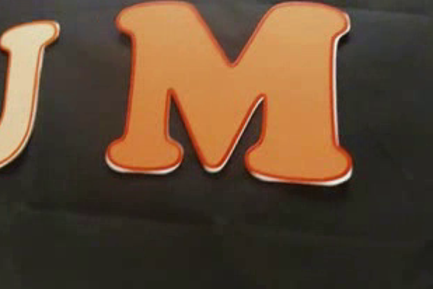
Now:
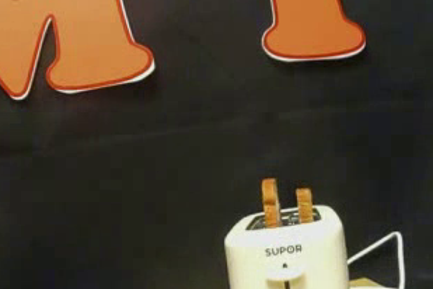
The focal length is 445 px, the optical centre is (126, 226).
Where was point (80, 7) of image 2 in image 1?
[294, 95]
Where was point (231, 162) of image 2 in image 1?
[387, 278]
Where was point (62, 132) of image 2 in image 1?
[241, 214]
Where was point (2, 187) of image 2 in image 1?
[167, 247]
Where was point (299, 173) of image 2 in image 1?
out of view
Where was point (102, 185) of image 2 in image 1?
[268, 271]
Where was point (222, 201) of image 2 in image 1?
out of view
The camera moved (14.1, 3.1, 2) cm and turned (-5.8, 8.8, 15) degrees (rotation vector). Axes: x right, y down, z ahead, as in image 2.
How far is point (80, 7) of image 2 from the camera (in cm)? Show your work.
In image 1: (294, 95)
Lens distortion: too large to triangulate
Depth: about 55.3 cm
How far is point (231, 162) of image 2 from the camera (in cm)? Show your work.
In image 1: (387, 278)
Lens distortion: too large to triangulate
Depth: about 56.1 cm
